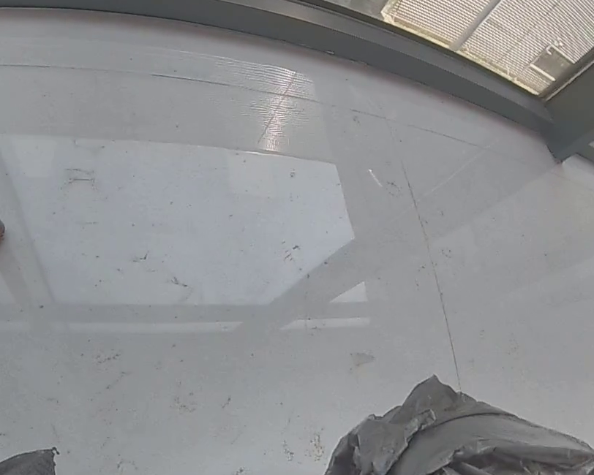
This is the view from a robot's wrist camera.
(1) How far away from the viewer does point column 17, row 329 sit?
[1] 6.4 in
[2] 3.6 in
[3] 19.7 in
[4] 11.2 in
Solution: 4
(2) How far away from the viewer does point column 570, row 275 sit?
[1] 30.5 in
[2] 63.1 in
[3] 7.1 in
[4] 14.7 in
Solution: 1
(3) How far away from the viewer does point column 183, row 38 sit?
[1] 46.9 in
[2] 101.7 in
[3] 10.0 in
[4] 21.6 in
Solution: 4
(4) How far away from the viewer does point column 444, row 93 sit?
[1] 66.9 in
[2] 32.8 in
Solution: 2
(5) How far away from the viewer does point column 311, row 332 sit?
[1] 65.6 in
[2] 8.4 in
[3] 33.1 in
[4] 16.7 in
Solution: 4
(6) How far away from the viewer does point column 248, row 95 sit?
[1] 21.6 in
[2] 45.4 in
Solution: 1
